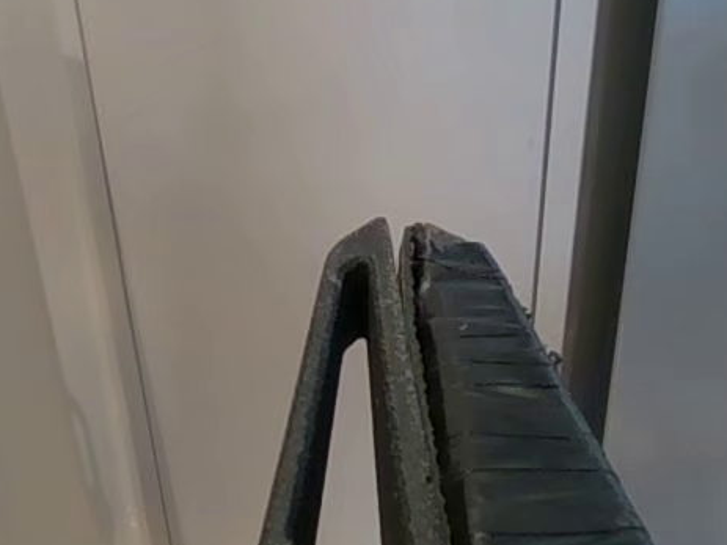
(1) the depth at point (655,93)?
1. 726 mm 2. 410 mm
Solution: 2. 410 mm
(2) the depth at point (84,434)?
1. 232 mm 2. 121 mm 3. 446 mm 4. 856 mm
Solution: 4. 856 mm
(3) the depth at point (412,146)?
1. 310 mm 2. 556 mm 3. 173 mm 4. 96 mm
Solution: 2. 556 mm
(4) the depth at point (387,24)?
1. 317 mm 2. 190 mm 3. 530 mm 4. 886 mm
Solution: 3. 530 mm
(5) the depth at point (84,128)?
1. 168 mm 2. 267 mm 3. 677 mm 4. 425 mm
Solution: 3. 677 mm
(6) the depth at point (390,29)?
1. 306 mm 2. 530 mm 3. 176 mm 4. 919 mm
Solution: 2. 530 mm
